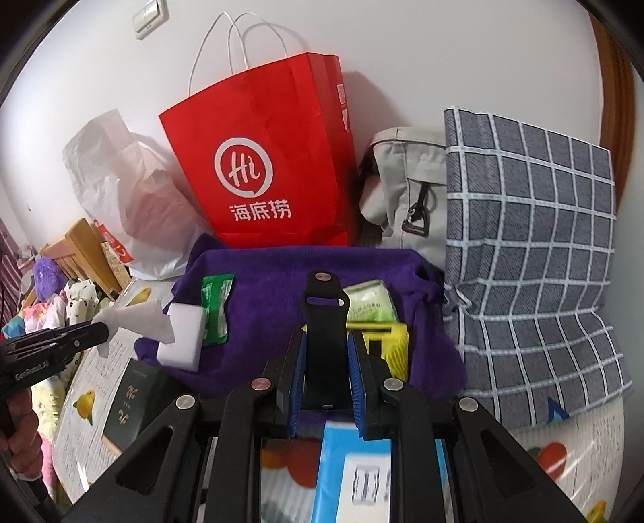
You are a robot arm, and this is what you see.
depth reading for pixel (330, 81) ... 22.2 cm.
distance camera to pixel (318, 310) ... 11.4 cm.
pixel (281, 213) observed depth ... 31.5 cm.
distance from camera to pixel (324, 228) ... 31.8 cm.
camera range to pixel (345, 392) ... 10.0 cm.
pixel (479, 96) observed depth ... 23.8 cm.
